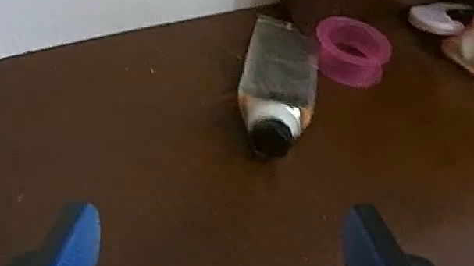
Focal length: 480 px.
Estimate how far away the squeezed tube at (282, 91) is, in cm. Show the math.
Real size ≈ 3.8 cm
Edges: (239, 81), (315, 100)
Apparent size = √((315 - 239)² + (100 - 81)²) = 78 px
Distance from the camera = focal length · real size / apparent size = 480 · 3.8 / 78 = 23.4 cm
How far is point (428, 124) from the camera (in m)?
0.24
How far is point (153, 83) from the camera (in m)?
0.24
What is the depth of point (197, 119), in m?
0.23
